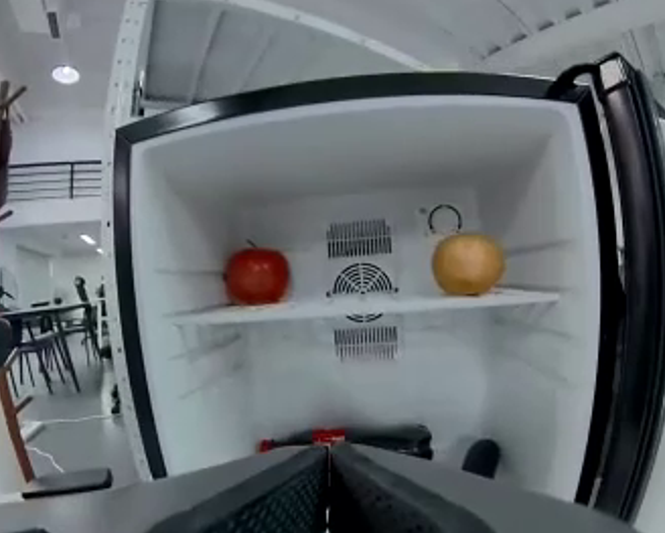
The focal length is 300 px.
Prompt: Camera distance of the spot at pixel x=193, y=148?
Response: 9.7 inches

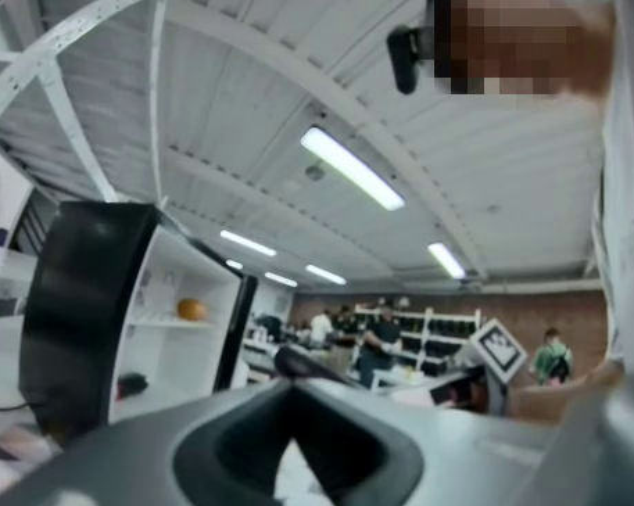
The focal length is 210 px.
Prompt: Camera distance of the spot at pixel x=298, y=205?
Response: 128.5 inches

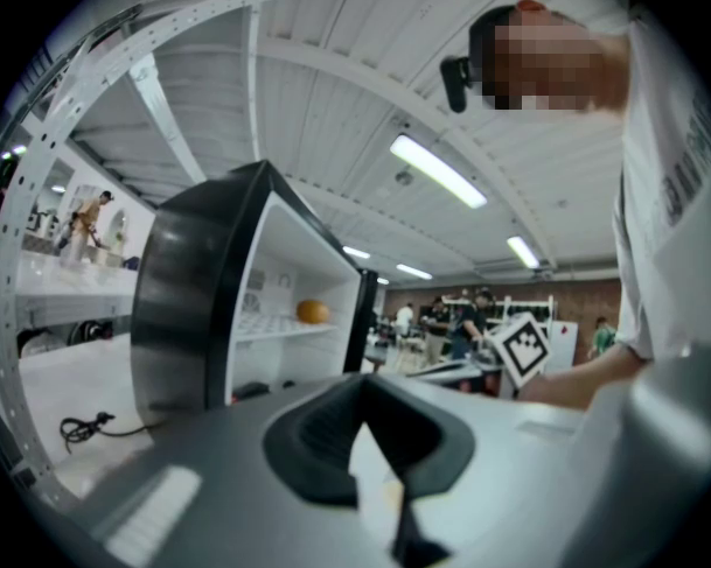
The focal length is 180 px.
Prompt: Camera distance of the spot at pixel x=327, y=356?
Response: 19.1 inches

